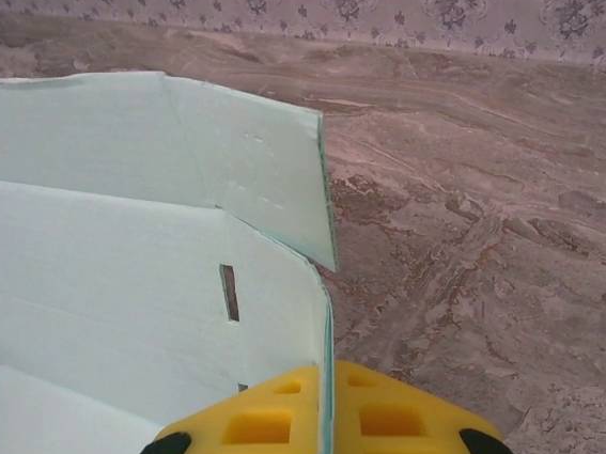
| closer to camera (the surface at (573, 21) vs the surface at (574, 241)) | the surface at (574, 241) |
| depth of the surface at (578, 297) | 0.236 metres |
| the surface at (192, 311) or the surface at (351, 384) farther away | the surface at (192, 311) |
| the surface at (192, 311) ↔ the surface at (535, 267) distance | 0.215 metres |
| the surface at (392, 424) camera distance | 0.071 metres |
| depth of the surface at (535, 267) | 0.252 metres |
